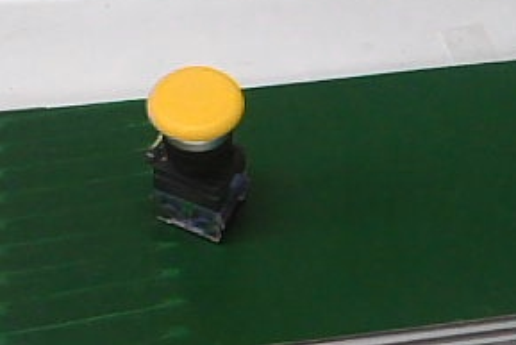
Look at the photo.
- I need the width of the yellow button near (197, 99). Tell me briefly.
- 0.038 metres, roughly.
